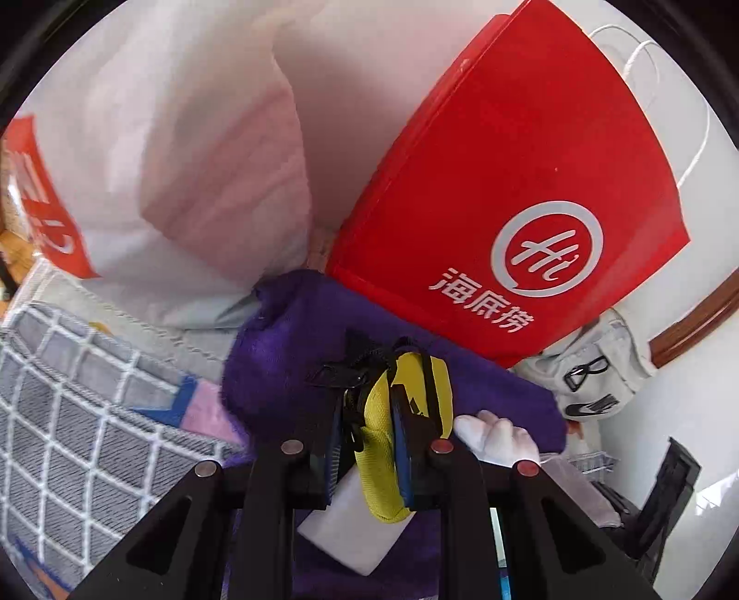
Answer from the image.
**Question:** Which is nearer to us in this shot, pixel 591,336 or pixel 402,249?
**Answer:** pixel 402,249

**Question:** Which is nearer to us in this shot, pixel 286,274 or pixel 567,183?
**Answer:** pixel 567,183

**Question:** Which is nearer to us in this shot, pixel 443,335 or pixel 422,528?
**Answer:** pixel 422,528

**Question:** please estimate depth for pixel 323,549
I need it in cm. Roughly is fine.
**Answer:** ~12 cm

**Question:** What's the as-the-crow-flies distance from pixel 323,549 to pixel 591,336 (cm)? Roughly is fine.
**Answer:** ~33 cm

